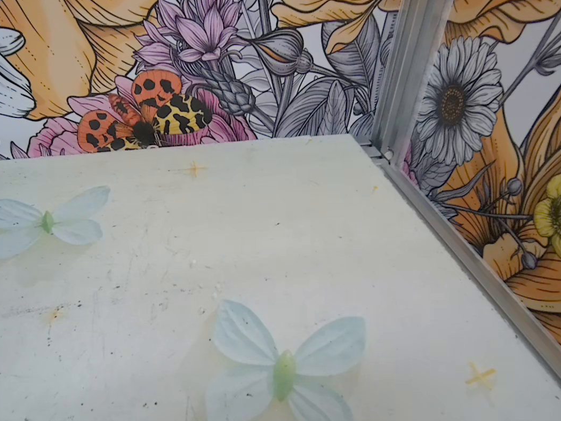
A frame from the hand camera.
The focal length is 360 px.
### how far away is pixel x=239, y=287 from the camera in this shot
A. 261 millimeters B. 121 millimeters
A

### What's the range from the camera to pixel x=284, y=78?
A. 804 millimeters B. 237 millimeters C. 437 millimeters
C

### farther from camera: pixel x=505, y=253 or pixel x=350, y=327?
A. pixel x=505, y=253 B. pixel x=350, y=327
A

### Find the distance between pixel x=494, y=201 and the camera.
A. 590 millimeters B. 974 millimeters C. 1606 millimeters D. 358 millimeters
D

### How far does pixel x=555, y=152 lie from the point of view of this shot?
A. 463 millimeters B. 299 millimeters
B

